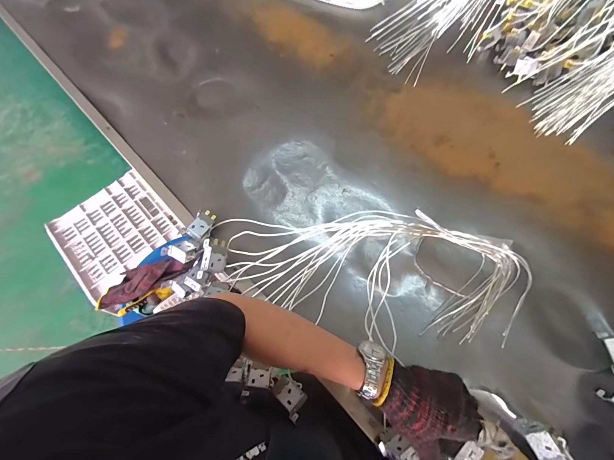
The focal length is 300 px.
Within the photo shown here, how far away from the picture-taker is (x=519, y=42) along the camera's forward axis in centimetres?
75.1

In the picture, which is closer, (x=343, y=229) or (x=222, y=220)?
(x=343, y=229)

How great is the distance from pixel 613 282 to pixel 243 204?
67.7 centimetres

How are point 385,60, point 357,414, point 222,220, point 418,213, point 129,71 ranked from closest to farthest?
1. point 357,414
2. point 418,213
3. point 222,220
4. point 385,60
5. point 129,71

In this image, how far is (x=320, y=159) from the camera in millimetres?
657

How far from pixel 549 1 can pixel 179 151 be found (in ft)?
3.19

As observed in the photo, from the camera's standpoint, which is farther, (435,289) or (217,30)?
(217,30)

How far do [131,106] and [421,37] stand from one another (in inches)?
28.76

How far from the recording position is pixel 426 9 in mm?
712

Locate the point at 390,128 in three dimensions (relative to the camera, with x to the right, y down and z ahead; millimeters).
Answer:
(190, -230, 683)

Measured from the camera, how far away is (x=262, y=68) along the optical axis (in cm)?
78.3

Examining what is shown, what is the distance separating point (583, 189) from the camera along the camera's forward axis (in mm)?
602

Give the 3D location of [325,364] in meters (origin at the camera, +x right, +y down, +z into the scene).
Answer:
(0.022, 0.164, 0.368)

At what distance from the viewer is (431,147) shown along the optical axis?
0.65 m

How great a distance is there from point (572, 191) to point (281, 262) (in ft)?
1.95

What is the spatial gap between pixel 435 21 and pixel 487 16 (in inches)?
4.75

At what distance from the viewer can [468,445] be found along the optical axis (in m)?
0.36

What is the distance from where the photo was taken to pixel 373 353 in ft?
1.26

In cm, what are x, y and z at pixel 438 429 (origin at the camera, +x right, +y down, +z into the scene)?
(15.1, 22.9, 34.6)

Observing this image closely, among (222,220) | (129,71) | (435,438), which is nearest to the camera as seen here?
(435,438)

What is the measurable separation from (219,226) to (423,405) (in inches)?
16.67

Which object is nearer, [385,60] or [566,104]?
[566,104]

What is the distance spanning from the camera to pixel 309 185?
0.63m
